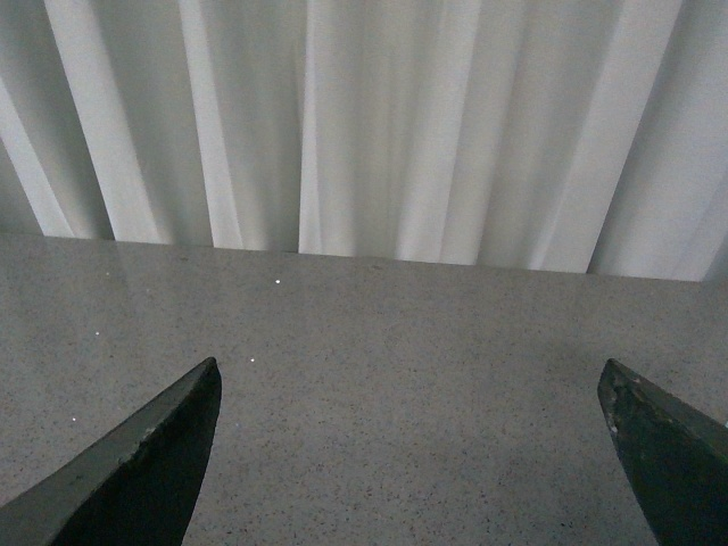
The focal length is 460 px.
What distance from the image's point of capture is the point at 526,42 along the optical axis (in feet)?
1.696

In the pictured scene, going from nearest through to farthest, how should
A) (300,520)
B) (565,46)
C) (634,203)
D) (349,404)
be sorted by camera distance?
(300,520) < (349,404) < (565,46) < (634,203)

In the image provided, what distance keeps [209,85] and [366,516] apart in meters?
0.493

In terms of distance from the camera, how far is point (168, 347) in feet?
1.655

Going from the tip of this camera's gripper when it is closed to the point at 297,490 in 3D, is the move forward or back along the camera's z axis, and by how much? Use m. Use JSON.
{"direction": "forward", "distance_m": 0.263}

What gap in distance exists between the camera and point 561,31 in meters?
0.516

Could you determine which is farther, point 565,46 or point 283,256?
point 283,256

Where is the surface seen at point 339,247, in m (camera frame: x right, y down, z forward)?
(-0.036, -0.048, 0.680)

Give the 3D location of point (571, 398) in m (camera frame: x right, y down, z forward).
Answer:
(0.211, 0.121, 0.459)

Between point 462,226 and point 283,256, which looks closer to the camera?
point 462,226

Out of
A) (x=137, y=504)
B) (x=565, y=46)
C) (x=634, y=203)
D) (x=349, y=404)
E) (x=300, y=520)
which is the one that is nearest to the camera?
(x=137, y=504)

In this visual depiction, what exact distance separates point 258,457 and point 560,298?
1.458ft

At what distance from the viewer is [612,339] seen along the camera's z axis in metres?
0.546

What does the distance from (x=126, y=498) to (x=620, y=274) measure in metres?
0.745

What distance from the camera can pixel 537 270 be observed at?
681 mm

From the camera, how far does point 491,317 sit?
57.4 centimetres

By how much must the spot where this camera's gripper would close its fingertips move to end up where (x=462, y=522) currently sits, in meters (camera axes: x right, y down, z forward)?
(0.067, 0.165, 0.245)

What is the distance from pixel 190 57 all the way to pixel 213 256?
27.6 centimetres

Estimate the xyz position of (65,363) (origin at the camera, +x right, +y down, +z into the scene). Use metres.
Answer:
(-0.316, 0.089, 0.476)

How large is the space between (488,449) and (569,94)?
42.9 cm

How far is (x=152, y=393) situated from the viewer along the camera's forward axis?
44.5cm

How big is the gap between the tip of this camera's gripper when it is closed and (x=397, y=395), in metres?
0.368

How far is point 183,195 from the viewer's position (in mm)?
685

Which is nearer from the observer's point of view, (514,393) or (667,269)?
(514,393)

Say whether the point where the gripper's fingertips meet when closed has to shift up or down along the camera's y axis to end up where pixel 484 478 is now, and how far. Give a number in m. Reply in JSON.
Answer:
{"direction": "down", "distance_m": 0.145}

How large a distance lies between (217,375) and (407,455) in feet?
1.087

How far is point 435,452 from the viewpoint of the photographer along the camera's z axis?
15.78 inches
